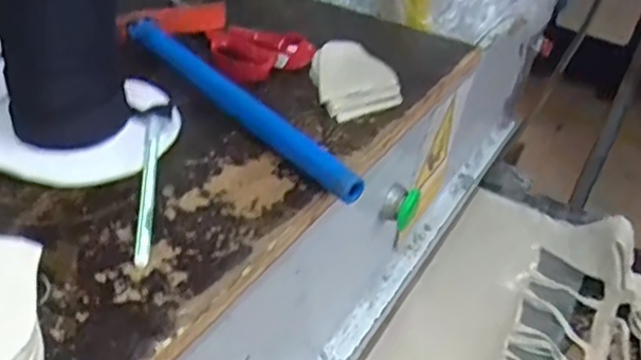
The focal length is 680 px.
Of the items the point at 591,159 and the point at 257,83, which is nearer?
the point at 257,83

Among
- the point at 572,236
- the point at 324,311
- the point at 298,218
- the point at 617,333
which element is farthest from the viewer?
the point at 572,236

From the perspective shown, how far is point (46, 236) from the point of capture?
373 mm

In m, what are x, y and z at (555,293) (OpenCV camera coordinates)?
(0.297, 0.144, 0.863)

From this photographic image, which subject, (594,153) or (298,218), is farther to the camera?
(594,153)

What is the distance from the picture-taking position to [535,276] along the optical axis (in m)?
0.891

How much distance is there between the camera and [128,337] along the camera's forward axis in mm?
318

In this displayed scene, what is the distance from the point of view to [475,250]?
40.52 inches

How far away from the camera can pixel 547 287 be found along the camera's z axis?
872 mm

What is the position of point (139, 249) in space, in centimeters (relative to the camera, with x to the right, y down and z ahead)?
(-9.6, 3.7, 36.3)

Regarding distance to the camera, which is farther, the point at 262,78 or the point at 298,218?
the point at 262,78

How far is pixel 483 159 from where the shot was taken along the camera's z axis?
96.4cm

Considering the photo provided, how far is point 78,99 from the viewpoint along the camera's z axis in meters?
0.429

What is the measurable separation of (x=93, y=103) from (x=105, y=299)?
6.00 inches

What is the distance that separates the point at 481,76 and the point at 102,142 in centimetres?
59.5

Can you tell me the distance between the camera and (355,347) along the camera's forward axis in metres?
0.624

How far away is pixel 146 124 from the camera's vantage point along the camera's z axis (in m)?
0.467

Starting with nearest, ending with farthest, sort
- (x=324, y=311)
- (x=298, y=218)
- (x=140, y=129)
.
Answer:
1. (x=298, y=218)
2. (x=140, y=129)
3. (x=324, y=311)

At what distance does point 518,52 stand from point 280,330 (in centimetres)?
62.4

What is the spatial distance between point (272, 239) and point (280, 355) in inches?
8.44

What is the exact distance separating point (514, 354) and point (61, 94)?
56.3 centimetres

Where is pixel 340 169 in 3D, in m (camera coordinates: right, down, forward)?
(0.012, -0.006, 0.430)

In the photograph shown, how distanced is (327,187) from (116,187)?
5.11 inches
